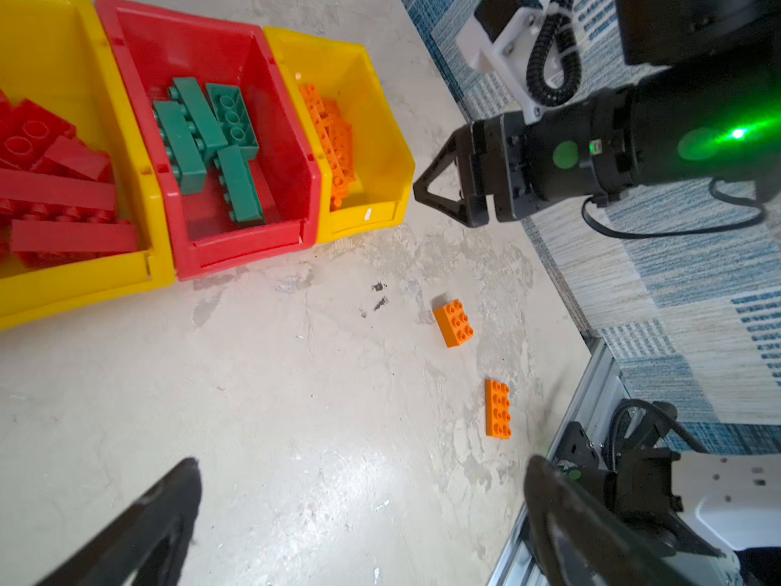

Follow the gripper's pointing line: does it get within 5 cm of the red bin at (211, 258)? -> no
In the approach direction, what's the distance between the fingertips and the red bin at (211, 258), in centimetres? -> Counting only the direction the gripper points, the red bin at (211, 258) is ahead of the jaw tips by 17.4 cm.
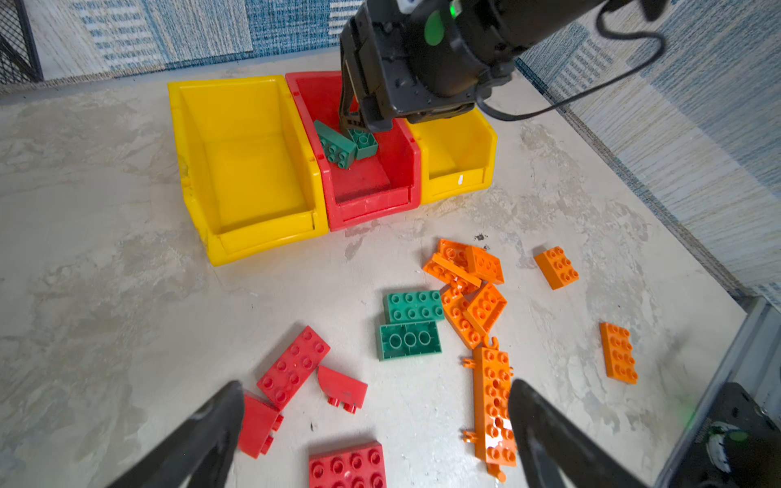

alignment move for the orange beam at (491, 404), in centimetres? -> The horizontal and vertical correction to target the orange beam at (491, 404) is 11.9 cm to the right and 17.7 cm down.
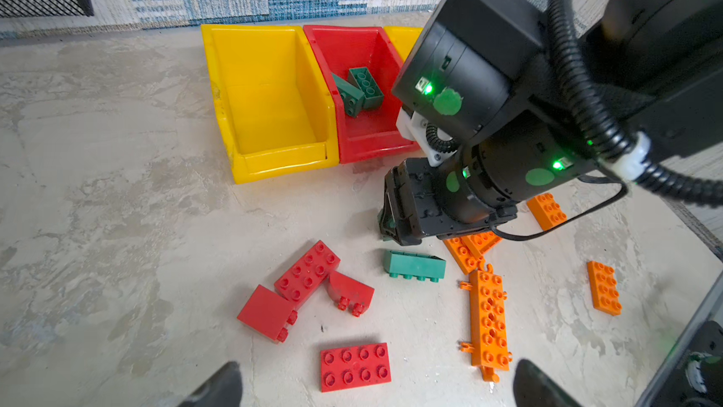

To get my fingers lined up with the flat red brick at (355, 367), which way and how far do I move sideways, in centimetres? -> Compared with the fingertips, the flat red brick at (355, 367) sits off to the side by 1.7 cm to the left.
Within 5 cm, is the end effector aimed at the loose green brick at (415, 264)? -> no
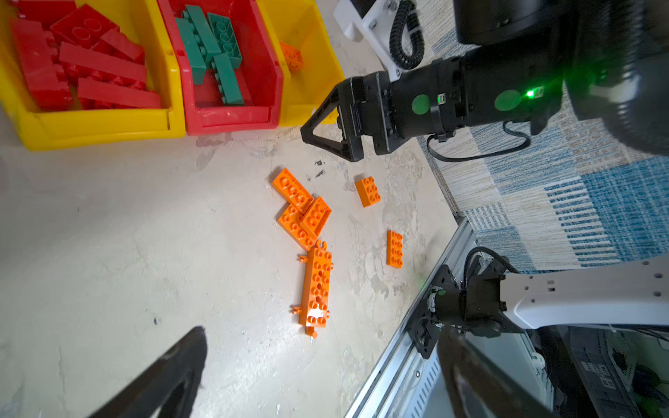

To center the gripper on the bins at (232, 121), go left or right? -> To center on the bins at (232, 121), the arm must translate left.
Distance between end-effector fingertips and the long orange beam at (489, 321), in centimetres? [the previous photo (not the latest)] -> Distance from the fingertips to the long orange beam at (489, 321): 25.4 cm.
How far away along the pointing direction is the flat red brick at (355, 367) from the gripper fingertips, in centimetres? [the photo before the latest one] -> The remaining forward travel before the fingers are even with the flat red brick at (355, 367) is 11.0 cm.
